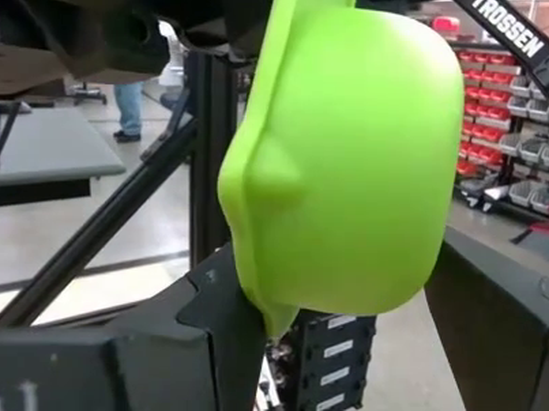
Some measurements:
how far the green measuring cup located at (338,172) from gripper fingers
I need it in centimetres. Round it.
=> 5 cm.
